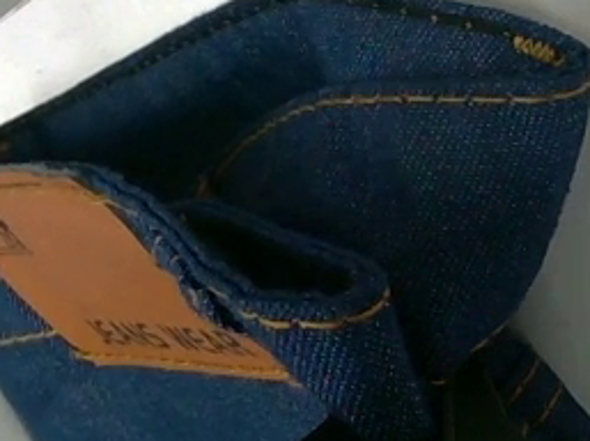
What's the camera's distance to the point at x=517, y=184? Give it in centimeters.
roughly 12.0 cm
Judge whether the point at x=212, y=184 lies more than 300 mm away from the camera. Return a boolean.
false
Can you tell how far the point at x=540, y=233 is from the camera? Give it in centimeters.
roughly 12.4 cm
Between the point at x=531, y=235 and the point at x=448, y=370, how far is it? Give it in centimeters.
roughly 2.2 cm
